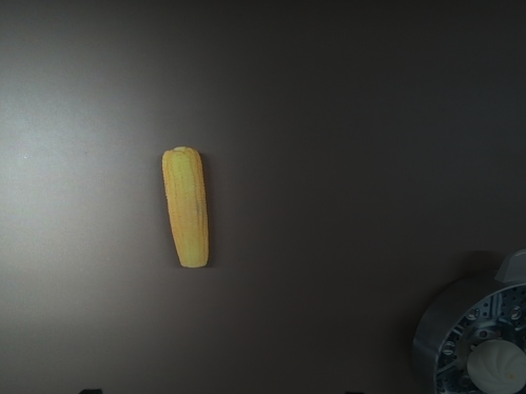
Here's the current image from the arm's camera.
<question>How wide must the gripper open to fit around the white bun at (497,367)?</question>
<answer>about 7.9 cm</answer>
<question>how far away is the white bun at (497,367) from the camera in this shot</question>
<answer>about 54.8 cm</answer>
